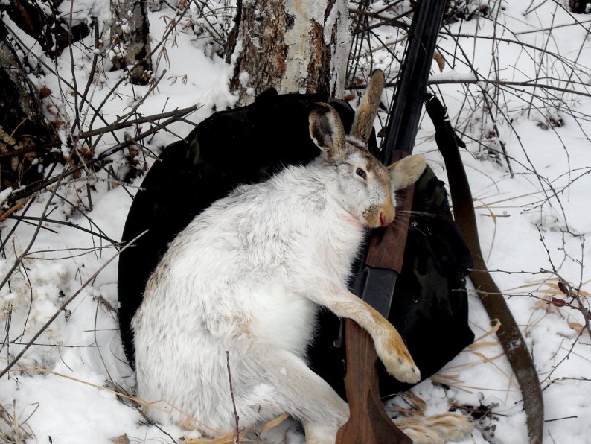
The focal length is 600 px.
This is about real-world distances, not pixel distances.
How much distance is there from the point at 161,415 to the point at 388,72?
9.19ft

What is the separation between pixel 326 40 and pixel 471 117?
1.50 meters

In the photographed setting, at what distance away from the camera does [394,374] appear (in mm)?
2706

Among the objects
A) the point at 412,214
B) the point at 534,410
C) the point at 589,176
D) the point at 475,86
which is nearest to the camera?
the point at 534,410

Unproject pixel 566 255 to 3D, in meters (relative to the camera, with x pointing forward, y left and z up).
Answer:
(3.26, -1.49, -0.18)

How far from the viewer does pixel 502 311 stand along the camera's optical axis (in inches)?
123

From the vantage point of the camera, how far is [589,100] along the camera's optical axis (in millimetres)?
4490

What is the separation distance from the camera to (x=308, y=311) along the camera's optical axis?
298 cm

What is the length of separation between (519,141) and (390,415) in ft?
6.23

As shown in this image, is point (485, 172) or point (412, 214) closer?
point (412, 214)

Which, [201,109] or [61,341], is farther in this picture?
[201,109]

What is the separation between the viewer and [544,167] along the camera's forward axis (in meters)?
3.96

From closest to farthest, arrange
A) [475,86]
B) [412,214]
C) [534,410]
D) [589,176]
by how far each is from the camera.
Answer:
[534,410], [412,214], [589,176], [475,86]

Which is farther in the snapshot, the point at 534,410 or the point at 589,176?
the point at 589,176

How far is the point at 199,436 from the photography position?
2700 millimetres

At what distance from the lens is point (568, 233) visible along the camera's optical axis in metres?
3.49

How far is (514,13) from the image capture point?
543cm

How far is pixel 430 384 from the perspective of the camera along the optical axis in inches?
121

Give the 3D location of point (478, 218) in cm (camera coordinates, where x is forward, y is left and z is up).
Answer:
(371, -115, 2)

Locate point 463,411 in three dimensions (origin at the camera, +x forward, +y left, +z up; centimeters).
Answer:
(291, -82, -92)

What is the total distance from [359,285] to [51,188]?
72.5 inches

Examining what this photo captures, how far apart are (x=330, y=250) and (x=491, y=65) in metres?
2.19

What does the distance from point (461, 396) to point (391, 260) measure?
0.79m
